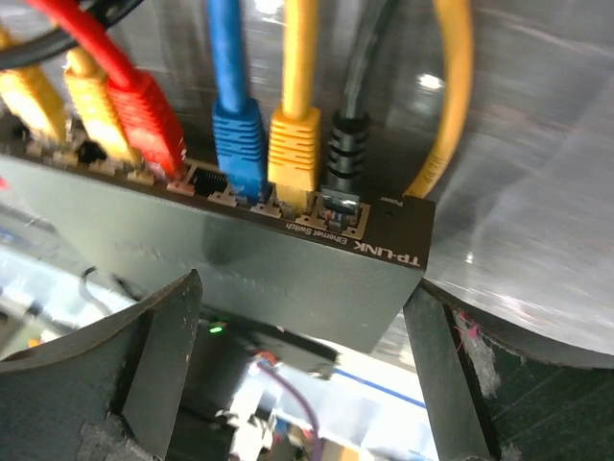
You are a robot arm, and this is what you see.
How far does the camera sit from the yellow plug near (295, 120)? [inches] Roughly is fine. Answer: About 4 inches from the camera.
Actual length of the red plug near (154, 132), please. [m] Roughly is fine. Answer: About 0.03 metres, I think.
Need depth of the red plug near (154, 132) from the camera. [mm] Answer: Close to 105 millimetres.
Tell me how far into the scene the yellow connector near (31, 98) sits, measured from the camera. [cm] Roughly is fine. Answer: Somewhere near 11 centimetres.
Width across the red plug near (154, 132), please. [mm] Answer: The red plug near (154, 132): about 15 millimetres.
